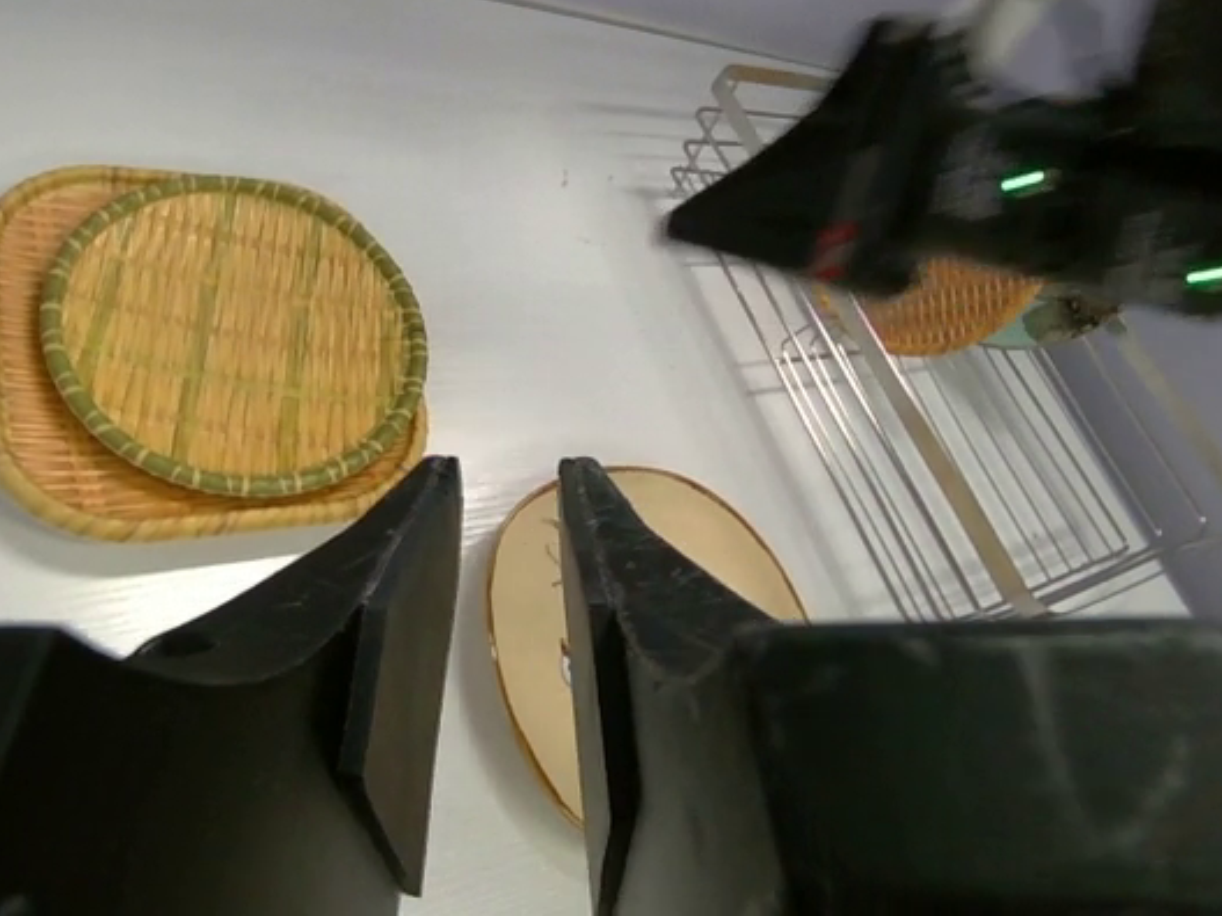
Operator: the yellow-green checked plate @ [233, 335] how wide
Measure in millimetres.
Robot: 174 mm
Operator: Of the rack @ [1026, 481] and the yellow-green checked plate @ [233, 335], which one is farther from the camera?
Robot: The rack
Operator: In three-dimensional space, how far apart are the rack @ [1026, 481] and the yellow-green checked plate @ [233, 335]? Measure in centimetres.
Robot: 60.8 cm
